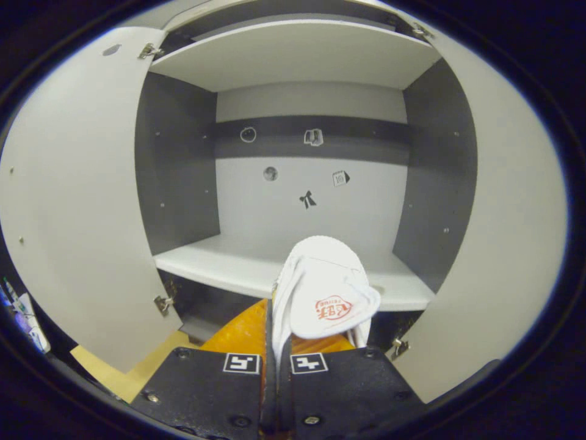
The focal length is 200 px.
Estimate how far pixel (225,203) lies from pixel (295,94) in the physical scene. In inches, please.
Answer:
17 inches
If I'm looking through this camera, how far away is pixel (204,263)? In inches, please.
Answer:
14 inches
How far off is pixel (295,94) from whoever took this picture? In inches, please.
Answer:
18 inches
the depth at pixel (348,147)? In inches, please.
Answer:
19 inches
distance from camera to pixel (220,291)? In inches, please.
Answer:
20 inches
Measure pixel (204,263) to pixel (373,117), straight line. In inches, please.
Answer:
23 inches
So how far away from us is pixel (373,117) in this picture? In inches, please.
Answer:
17 inches
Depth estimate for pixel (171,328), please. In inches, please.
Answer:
13 inches
